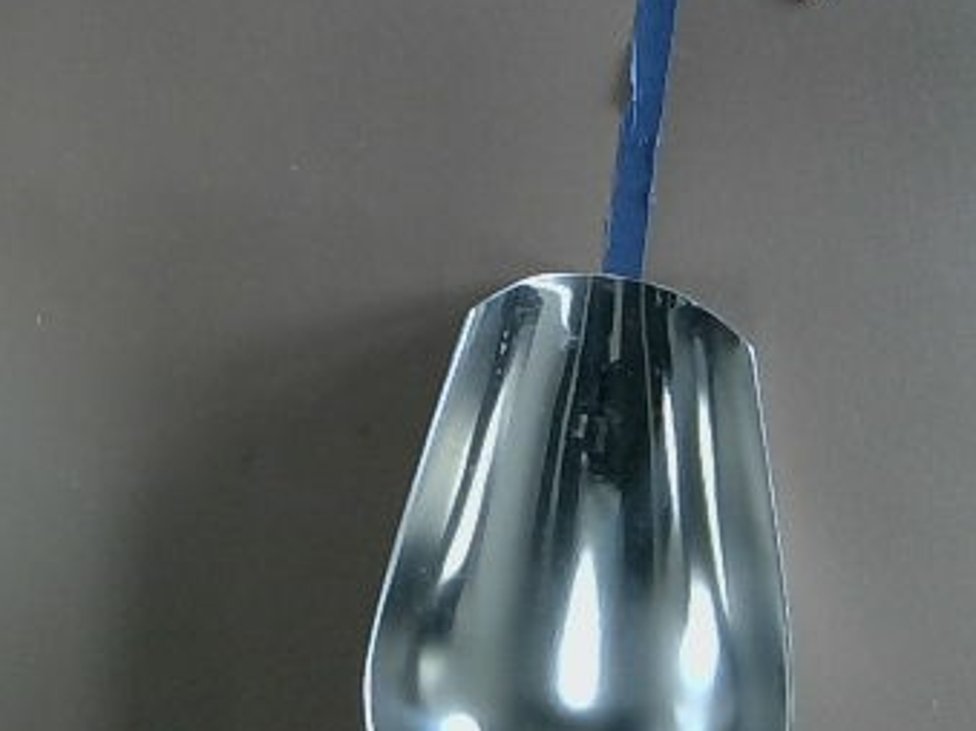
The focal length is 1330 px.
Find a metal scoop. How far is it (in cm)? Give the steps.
Pixel: (577, 680)
Opposite edges: (378, 613), (784, 613)
Size in the image = 784 − 378 = 406 px
Actual size ≈ 9.6 cm
Distance = focal length × actual size / size in the image = 1330 × 9.6 / 406 = 31.4 cm
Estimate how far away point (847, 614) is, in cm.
33.8
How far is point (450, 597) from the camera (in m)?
0.322
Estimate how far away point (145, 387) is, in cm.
36.6
